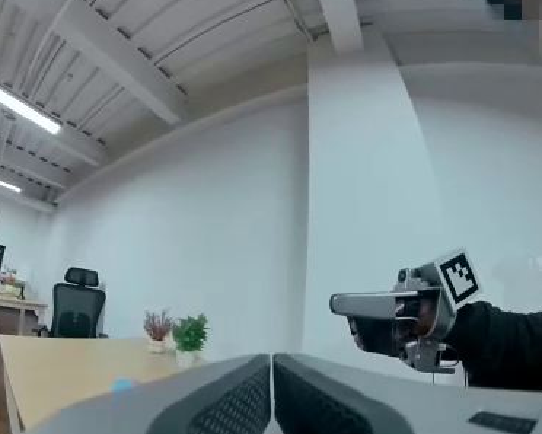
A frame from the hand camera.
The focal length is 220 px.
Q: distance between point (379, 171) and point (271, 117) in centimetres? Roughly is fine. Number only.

133

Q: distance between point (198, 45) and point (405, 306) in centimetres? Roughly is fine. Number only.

286

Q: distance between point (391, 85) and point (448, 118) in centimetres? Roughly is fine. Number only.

53

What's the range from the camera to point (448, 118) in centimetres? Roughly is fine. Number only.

134

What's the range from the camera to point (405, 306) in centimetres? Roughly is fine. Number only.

22

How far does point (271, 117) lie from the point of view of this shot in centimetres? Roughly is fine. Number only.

207

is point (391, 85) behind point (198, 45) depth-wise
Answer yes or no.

No.

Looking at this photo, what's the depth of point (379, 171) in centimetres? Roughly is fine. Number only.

112

